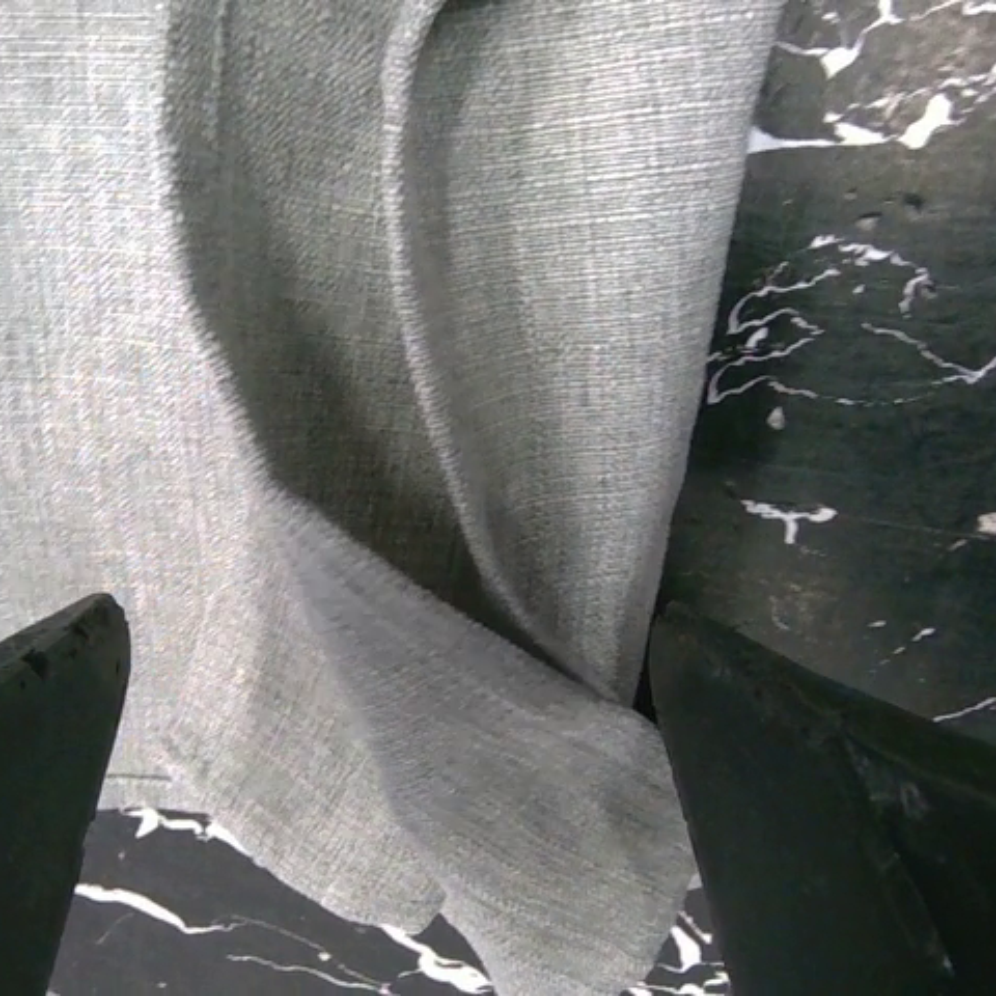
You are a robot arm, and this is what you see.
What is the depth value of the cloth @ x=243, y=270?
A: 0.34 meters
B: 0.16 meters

B

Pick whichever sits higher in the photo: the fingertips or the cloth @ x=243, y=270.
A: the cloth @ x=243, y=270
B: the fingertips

A

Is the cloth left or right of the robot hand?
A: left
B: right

A

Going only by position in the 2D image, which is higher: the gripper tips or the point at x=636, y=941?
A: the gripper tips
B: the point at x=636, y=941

A

